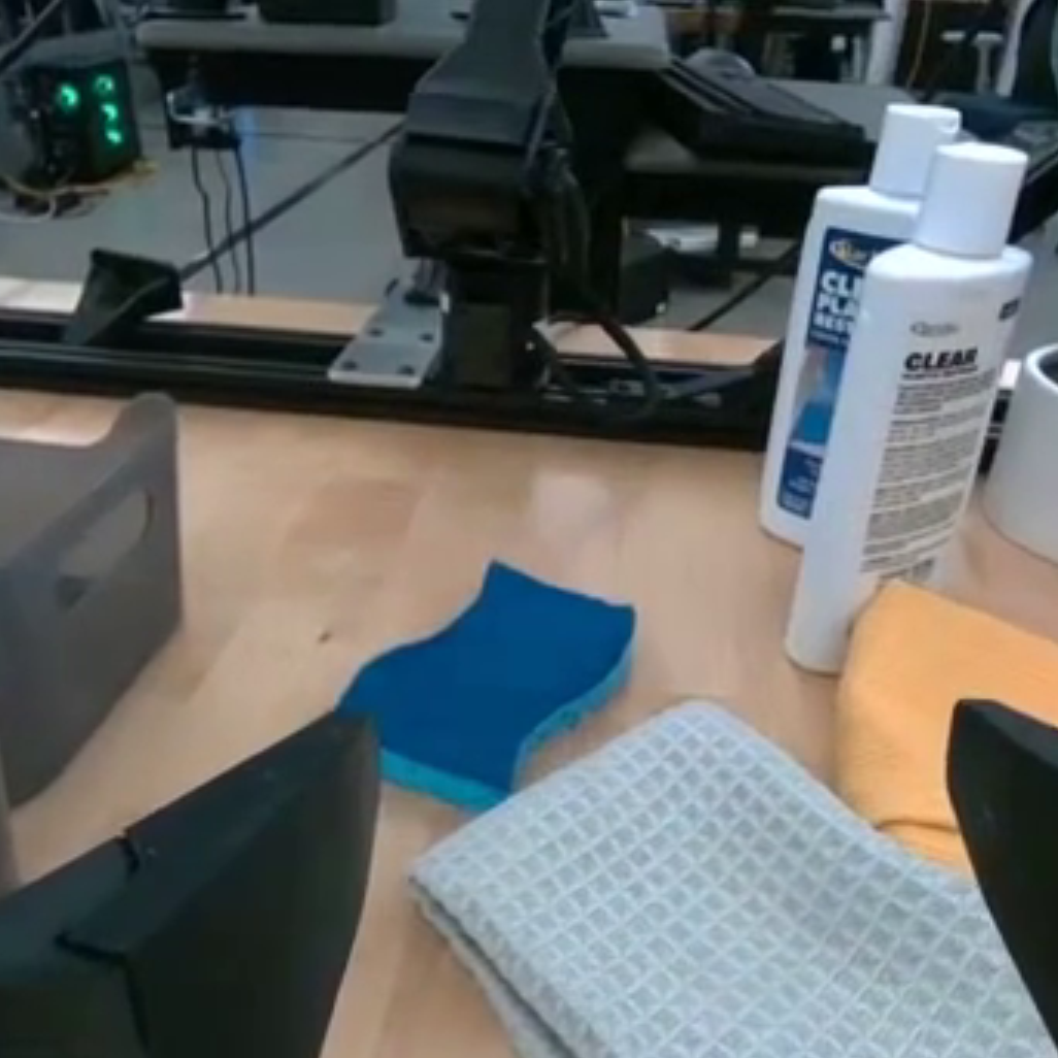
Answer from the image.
### If my eyes are on the blue sponge and I'm where the camera is, should I glance right or left to spot the white bottle at pixel column 945, row 283?
Right.

### If a divider were set up midway between the white bottle at pixel column 945, row 283 and the blue sponge, which compartment would the white bottle at pixel column 945, row 283 end up in, from the camera's view: right or left?
Right.

